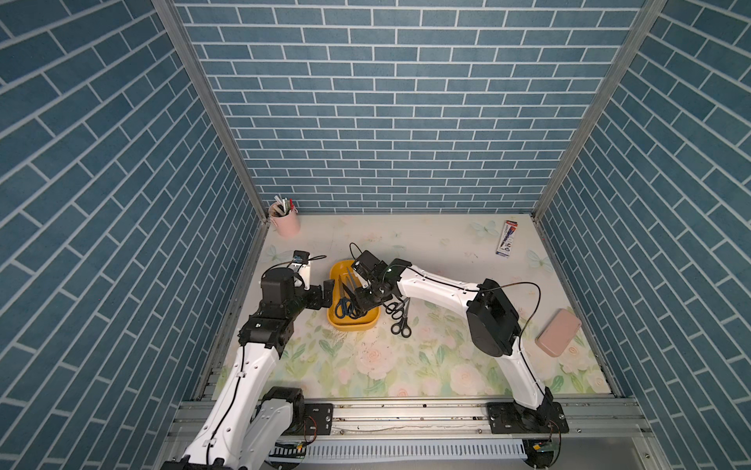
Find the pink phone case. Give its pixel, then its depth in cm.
(557, 334), 90.0 cm
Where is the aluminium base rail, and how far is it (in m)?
(360, 422), 0.760 m
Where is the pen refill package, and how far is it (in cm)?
(505, 245), 111.8 cm
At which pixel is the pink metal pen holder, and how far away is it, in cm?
(288, 225), 109.8 cm
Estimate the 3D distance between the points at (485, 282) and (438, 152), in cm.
61.7
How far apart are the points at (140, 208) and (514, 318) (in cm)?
84.9
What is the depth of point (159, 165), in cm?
70.1
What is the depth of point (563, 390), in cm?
80.8
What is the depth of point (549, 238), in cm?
120.2
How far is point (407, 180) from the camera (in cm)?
113.3
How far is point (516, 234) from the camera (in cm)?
117.1
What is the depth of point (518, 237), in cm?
116.6
